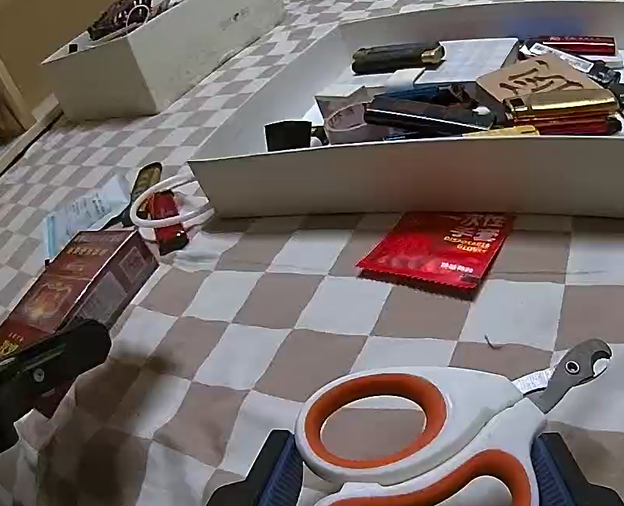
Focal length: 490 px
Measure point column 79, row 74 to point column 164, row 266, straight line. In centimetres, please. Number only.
46.5
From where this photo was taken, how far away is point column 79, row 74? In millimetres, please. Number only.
608
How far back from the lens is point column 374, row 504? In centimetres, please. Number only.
9.6
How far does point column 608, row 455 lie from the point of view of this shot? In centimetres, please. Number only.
12.5
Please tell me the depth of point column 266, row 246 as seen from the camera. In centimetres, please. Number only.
29.1
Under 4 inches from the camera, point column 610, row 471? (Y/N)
N
